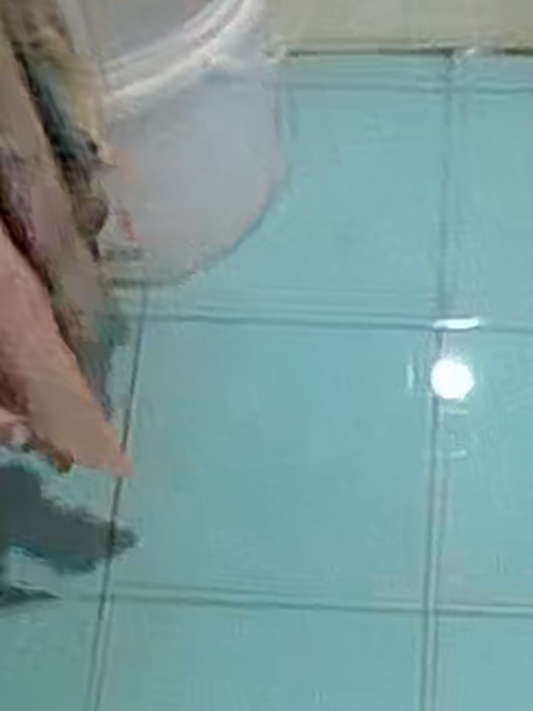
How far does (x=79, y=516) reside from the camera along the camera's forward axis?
1.155 metres

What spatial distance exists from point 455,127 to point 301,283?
0.266m

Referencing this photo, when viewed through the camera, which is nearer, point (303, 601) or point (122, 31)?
point (303, 601)

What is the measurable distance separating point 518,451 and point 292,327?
0.257m

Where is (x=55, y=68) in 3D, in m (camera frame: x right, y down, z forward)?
(-0.134, -0.182, 0.858)

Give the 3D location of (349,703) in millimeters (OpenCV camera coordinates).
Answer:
(72, 311, 1074)

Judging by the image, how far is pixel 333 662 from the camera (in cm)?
108.3

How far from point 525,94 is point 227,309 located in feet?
1.307

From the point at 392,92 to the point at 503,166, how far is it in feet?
0.480

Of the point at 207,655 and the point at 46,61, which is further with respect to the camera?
the point at 207,655

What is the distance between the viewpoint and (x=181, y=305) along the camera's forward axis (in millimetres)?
1203

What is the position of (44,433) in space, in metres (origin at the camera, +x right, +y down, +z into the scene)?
(-0.148, 0.054, 0.848)

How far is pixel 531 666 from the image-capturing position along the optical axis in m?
1.059

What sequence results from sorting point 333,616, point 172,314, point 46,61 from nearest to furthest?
1. point 46,61
2. point 333,616
3. point 172,314

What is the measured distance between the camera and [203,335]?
1226 mm

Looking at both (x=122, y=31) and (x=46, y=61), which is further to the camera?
(x=122, y=31)

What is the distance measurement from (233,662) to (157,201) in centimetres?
41.0

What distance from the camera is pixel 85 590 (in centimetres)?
110.7

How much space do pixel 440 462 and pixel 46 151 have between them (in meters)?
0.468

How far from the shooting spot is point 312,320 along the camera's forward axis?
124.5 cm

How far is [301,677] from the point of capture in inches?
42.68

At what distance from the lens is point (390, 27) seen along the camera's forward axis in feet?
5.243

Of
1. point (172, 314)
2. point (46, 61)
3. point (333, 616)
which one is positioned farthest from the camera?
point (172, 314)
